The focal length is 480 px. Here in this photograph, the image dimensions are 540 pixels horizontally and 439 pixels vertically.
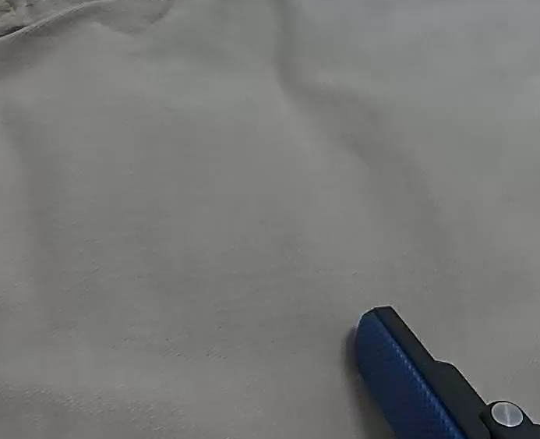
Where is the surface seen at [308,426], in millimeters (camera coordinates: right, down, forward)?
(9, 41, 91)

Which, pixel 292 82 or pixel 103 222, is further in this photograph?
pixel 292 82

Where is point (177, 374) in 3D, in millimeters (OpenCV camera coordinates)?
(-17, 31, 91)

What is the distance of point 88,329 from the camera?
0.09m

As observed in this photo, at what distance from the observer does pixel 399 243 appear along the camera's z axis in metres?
0.12

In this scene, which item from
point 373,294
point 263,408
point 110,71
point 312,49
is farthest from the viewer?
point 312,49

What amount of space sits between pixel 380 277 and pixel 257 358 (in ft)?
0.12

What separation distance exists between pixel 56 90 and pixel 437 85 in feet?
0.43

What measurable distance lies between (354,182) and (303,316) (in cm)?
4.4

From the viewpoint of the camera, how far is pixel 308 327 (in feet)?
0.34

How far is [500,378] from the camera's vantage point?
0.340ft

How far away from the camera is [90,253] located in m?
0.10

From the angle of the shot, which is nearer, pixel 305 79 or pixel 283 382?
pixel 283 382

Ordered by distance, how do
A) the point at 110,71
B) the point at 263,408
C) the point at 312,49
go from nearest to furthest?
the point at 263,408 < the point at 110,71 < the point at 312,49

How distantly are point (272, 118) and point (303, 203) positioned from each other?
0.101 ft

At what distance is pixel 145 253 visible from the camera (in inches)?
4.21

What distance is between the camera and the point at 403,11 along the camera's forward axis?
0.19m

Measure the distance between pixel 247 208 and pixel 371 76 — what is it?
0.07 metres

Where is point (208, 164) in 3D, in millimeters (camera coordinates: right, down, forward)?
(-16, -14, 126)

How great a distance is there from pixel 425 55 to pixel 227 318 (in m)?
0.13

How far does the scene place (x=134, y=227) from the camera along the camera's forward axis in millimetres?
110

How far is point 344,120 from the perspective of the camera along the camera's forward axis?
0.478 feet

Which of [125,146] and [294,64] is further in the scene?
[294,64]
